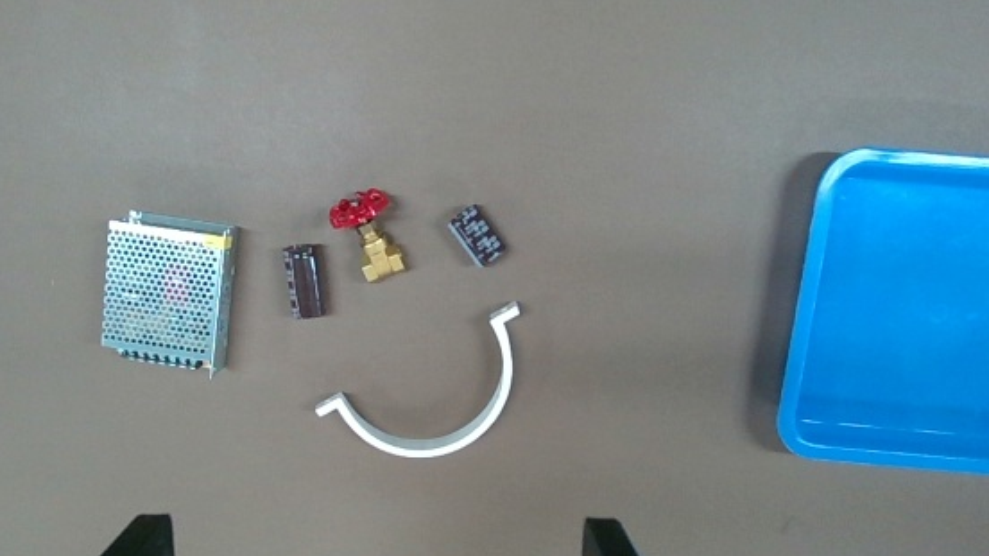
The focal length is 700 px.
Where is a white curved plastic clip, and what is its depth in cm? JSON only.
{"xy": [412, 447], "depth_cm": 62.3}
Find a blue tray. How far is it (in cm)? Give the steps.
Location: (887, 366)
Endpoints: (881, 463), (906, 153)
Size in pixels = √((906 − 881)² + (463 − 153)²) = 311 px
Actual size ≈ 25.9 cm
Depth = focal length × actual size / size in pixels = 700 × 25.9 / 311 = 58.3 cm
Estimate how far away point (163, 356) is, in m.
0.606
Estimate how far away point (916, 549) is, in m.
0.636
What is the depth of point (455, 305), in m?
0.615
